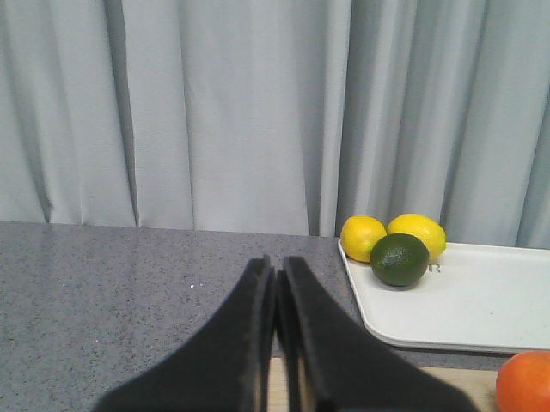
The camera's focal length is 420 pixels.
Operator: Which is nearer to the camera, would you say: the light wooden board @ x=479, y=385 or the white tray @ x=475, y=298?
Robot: The light wooden board.
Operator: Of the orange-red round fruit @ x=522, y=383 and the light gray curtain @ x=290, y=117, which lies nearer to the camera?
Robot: The orange-red round fruit.
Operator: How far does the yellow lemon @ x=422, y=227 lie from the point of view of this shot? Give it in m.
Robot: 0.60 metres.
